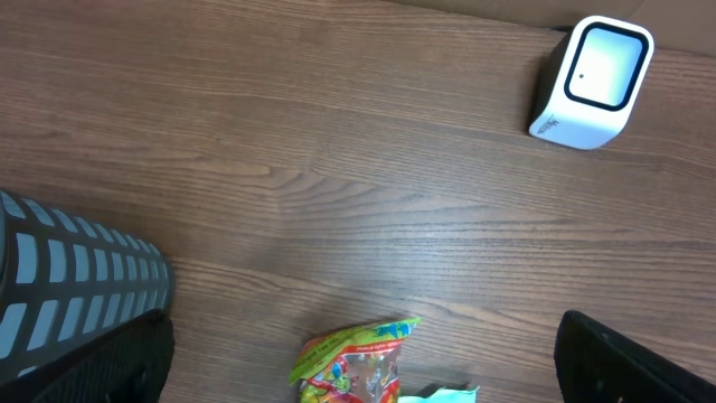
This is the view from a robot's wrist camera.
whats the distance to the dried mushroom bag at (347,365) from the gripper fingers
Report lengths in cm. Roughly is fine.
29
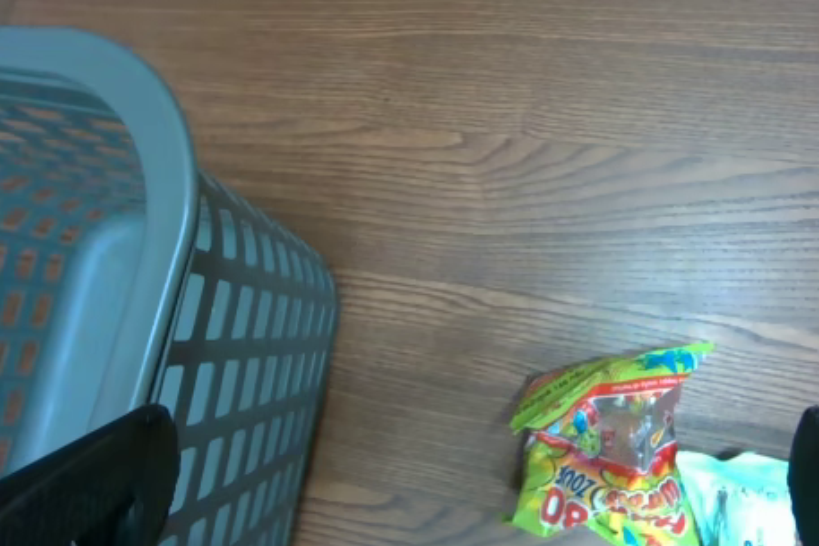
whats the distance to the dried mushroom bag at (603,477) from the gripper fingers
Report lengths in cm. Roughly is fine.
32
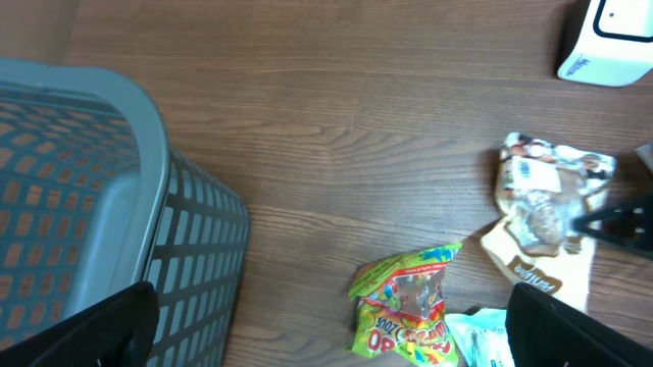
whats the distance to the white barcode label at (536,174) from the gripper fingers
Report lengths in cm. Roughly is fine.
39
